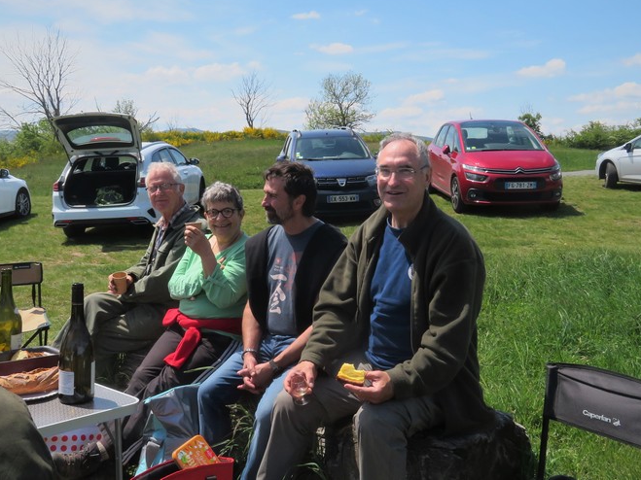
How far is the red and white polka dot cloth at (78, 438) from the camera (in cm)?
336.9
